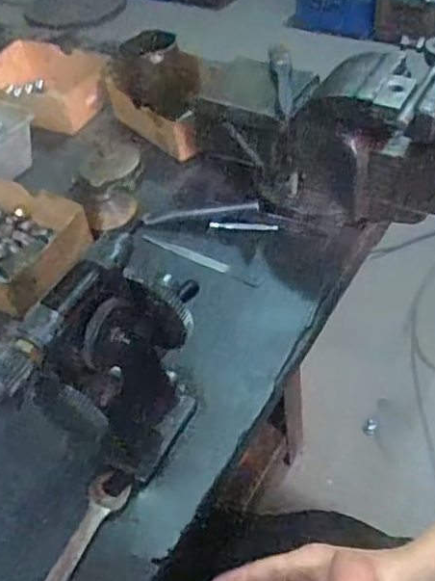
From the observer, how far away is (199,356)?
558 mm

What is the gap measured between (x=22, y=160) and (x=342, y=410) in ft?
2.498

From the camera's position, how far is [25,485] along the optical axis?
1.584 feet

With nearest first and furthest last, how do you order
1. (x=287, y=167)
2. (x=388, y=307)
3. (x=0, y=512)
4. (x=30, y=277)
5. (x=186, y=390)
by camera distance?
(x=0, y=512)
(x=186, y=390)
(x=30, y=277)
(x=287, y=167)
(x=388, y=307)

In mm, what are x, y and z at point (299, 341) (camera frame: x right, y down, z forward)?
(78, 49, 582)

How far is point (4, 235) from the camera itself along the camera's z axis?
0.694 m

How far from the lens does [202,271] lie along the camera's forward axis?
645mm

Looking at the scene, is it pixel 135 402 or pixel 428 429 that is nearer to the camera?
pixel 135 402

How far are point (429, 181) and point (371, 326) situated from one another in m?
0.593

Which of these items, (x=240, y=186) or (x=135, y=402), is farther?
(x=240, y=186)

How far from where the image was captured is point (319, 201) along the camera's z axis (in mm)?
673

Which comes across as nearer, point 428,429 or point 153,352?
point 153,352

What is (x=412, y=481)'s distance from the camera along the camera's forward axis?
119.3 centimetres

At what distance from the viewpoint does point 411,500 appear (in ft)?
3.879

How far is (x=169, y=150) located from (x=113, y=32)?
0.472m

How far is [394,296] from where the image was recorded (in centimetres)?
116.1

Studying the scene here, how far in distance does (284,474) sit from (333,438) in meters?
0.125

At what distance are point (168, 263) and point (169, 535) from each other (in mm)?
279

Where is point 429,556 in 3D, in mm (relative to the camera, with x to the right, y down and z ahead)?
(144, 180, 411)

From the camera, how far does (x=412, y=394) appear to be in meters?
1.205

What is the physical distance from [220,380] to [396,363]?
2.473 feet

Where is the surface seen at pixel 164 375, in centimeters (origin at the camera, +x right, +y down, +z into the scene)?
(-4.6, 7.3, 53.5)

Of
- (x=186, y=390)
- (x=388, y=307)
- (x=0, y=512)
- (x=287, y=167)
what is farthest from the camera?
(x=388, y=307)
